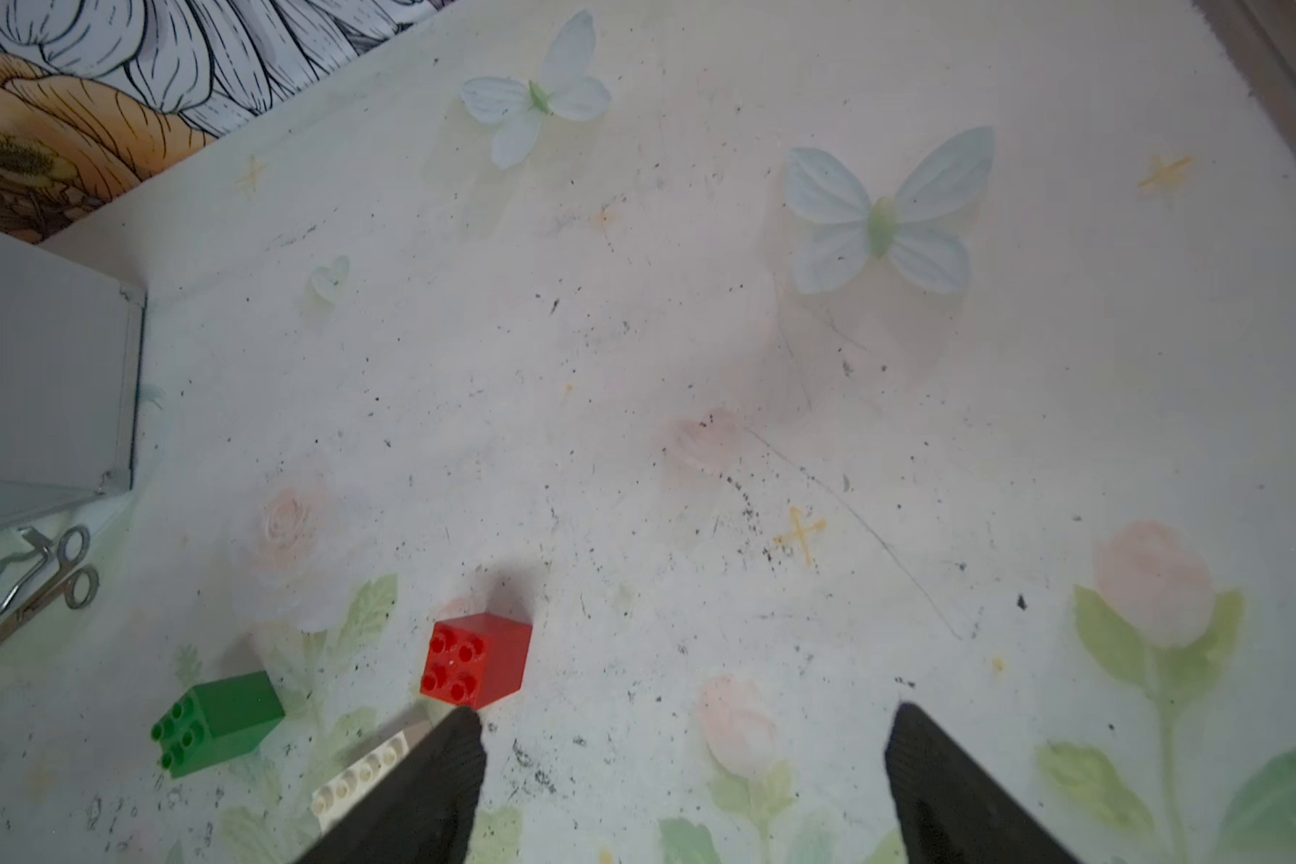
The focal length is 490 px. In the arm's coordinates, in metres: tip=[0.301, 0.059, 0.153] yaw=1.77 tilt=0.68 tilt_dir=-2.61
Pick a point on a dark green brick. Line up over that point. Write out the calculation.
Dark green brick: at (225, 714)
Going straight down, the gripper lands at: (764, 616)
Offset right in the picture ≈ -0.297 m
Offset up in the picture ≈ -0.057 m
Picture right, in the arm's axes = (cos(yaw), sin(yaw)) = (cos(1.77), sin(1.77)) = (-0.198, 0.980)
Picture up, in the arm's axes = (-sin(yaw), cos(yaw)) = (-0.980, -0.198)
Move = offset right · picture right + offset up · picture up = -0.297 · (-0.198, 0.980) + (-0.057) · (-0.980, -0.198) = (0.115, -0.280) m
New position = tip + move = (0.301, 0.059) + (0.115, -0.280) = (0.416, -0.221) m
Distance to move = √(0.115² + (-0.280)²) = 0.303 m
Already lined up (within 0.02 m)? 0.303 ≥ 0.02, so no
